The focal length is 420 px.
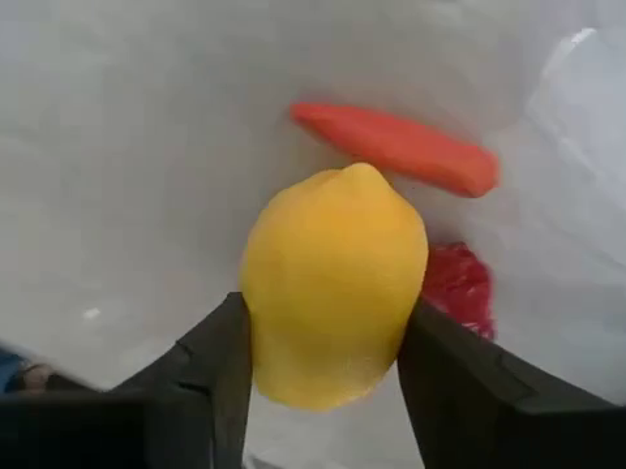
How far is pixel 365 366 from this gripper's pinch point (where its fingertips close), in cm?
2.0

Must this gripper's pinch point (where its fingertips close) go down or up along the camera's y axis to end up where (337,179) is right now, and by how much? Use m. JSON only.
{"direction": "up", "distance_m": 0.031}

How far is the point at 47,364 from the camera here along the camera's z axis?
180mm

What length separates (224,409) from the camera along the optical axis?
2.53 inches

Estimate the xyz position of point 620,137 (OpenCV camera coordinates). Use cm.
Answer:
(7.6, -2.4, 10.9)

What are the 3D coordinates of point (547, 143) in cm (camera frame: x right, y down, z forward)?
(5.9, -2.3, 11.1)

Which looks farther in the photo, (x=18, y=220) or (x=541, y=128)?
(x=18, y=220)

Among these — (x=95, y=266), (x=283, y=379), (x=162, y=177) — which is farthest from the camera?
(x=95, y=266)

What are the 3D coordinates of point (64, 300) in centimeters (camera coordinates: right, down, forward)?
(-9.5, 2.5, 15.5)

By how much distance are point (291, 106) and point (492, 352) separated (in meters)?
0.073

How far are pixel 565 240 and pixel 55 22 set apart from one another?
0.149 metres

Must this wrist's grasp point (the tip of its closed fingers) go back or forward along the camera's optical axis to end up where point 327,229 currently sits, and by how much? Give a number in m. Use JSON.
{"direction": "back", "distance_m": 0.024}

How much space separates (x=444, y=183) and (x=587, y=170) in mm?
39

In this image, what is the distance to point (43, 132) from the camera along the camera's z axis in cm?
11.5

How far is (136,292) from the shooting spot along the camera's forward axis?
15.1cm

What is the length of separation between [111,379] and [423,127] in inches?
6.63

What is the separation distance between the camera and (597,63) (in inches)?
3.89

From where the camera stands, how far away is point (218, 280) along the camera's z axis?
14.5 cm

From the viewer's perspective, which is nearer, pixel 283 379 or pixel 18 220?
pixel 283 379

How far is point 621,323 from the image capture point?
0.146m

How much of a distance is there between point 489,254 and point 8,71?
0.145m

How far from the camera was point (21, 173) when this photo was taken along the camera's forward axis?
12.3cm

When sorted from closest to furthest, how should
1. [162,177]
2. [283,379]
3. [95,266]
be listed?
[283,379]
[162,177]
[95,266]

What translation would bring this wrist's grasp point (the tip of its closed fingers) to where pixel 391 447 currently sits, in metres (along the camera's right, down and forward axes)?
(0.033, 0.082, 0.092)

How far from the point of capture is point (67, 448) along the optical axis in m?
0.035

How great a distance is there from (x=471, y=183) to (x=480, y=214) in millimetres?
19

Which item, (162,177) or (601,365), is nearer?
(162,177)
